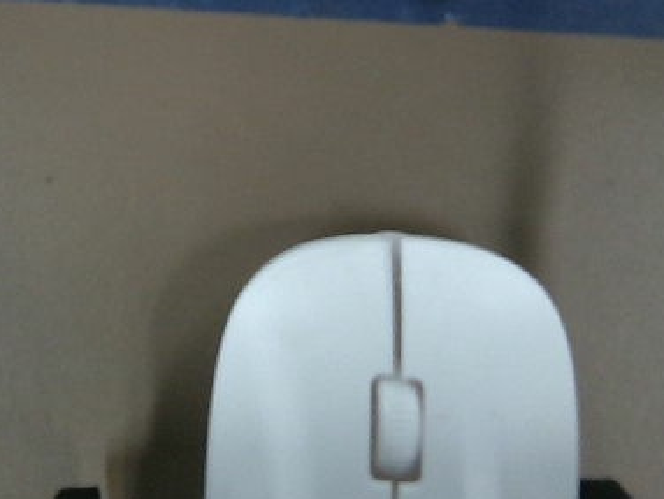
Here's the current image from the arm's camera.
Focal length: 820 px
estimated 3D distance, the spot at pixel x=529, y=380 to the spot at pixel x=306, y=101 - 2.2 inches
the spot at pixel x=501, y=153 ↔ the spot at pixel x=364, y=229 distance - 1.0 inches
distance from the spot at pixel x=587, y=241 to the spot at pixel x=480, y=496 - 1.8 inches
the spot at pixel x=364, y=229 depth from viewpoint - 5.5 inches
